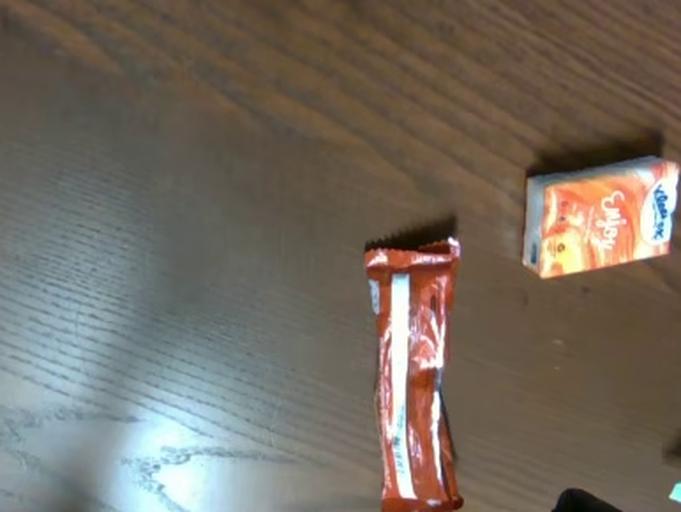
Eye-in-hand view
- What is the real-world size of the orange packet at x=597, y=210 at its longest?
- 3.0in.
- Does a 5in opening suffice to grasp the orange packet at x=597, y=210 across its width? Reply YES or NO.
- YES.
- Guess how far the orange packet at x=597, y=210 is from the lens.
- 11.7in.
